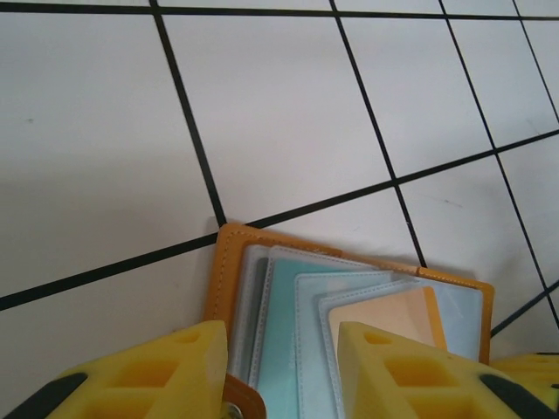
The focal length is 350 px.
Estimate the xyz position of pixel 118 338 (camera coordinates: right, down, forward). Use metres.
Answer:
(-0.054, 0.043, 0.117)

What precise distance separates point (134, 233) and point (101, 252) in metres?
0.012

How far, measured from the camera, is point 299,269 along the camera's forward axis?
139 mm

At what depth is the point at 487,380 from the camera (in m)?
0.062

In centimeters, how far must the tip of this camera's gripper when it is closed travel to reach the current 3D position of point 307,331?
4.4

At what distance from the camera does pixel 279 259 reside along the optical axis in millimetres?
137

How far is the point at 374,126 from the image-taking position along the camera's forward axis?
7.41 inches

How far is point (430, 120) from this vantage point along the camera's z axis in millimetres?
210

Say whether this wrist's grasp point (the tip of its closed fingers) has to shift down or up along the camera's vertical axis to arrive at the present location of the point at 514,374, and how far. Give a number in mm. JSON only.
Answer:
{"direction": "down", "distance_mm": 47}

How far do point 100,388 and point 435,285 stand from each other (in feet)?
0.497

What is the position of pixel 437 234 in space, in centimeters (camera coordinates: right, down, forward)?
(8.9, 1.3, 19.3)

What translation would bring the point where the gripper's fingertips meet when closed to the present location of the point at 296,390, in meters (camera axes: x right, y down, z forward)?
(0.006, 0.033, 0.034)

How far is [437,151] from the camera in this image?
8.15 inches

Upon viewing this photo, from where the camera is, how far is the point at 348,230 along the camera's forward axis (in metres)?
0.167

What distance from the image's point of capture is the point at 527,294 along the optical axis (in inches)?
8.62

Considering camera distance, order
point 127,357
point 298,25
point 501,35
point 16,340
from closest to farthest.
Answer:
point 127,357 → point 16,340 → point 298,25 → point 501,35

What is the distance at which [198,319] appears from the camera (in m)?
0.129

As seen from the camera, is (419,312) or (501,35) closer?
(419,312)

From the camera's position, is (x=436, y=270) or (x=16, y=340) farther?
(x=436, y=270)

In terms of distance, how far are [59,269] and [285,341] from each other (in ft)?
0.270

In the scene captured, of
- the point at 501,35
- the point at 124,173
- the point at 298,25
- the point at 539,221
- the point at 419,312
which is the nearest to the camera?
the point at 124,173

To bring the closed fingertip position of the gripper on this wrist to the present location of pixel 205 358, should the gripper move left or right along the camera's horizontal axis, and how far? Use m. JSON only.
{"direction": "left", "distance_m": 0.017}

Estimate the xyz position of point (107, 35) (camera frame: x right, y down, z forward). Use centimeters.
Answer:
(-6.7, -6.9, 13.5)

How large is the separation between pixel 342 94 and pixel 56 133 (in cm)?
13.3

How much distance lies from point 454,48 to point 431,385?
0.240 meters

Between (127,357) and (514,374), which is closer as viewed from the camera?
(127,357)

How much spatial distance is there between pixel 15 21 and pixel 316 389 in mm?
173
